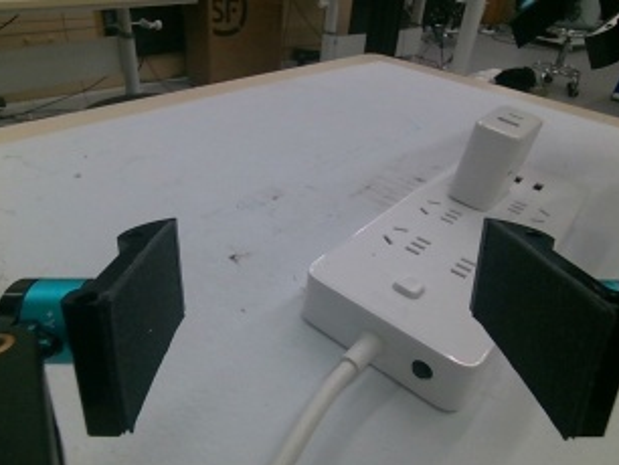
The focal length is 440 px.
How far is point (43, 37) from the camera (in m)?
1.982
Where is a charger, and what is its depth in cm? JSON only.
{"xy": [496, 156], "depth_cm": 24.9}
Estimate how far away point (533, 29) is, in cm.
32.6
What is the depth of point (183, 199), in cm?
31.4
